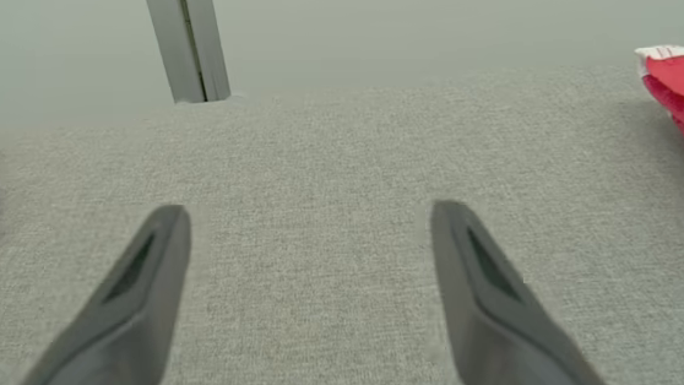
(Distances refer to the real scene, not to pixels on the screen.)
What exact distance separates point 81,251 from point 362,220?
13.9 cm

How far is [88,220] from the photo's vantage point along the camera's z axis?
0.313m

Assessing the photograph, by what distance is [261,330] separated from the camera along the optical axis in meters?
0.245

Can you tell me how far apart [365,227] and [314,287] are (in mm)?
46

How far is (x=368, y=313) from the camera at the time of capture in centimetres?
24.9

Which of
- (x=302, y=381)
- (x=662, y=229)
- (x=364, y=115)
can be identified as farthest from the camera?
(x=364, y=115)

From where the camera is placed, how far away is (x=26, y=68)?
73.1 cm

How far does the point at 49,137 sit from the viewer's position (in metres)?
0.408

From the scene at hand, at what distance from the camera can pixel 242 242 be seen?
0.951 feet

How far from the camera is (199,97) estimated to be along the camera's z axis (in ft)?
2.524

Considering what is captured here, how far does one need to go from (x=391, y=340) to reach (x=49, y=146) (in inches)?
11.17

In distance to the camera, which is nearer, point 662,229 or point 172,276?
point 172,276

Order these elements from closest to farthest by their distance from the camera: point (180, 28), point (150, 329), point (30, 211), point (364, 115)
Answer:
point (150, 329) < point (30, 211) < point (364, 115) < point (180, 28)

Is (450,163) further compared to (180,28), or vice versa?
(180,28)

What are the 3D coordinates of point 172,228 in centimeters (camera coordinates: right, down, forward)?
(-2.9, 0.6, 10.0)

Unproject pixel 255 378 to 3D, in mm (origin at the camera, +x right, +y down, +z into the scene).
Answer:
(-33, 69, 227)

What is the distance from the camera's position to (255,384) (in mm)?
225

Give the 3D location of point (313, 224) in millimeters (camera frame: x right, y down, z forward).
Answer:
(-15, 16, 297)

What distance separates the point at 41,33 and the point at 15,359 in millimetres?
585

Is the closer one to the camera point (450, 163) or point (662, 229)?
point (662, 229)

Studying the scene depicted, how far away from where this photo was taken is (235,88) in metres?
0.763

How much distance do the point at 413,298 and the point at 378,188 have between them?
0.081 metres

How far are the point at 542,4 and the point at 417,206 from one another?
20.03 inches
